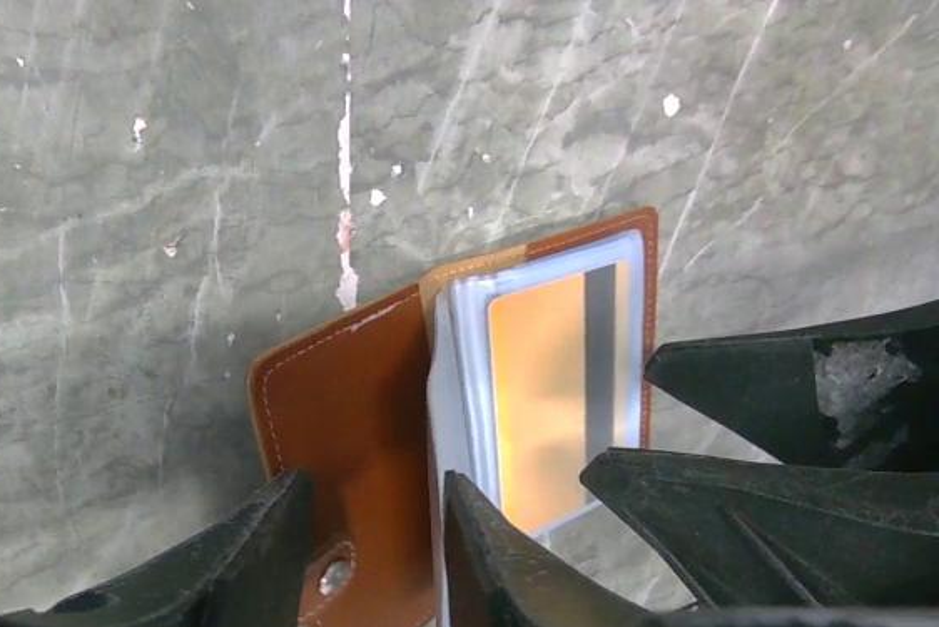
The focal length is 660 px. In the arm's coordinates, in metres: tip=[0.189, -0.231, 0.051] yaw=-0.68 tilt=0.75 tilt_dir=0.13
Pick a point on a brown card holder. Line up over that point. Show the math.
Brown card holder: at (340, 393)
Where the gripper would land: (350, 445)
Gap right in the picture ≈ -0.003 m
Gap up in the picture ≈ 0.015 m
Picture right, in the arm's axes = (cos(yaw), sin(yaw)) = (cos(-0.68), sin(-0.68)) = (0.778, -0.629)
Picture up, in the arm's axes = (-sin(yaw), cos(yaw)) = (0.629, 0.778)
Move = gap right · picture right + gap up · picture up = -0.003 · (0.778, -0.629) + 0.015 · (0.629, 0.778) = (0.007, 0.014) m
New position = tip + move = (0.189, -0.231) + (0.007, 0.014) = (0.196, -0.217) m
Distance to move = √(0.007² + 0.014²) = 0.016 m
Already lined up (within 0.02 m)? 0.016 < 0.02, so yes
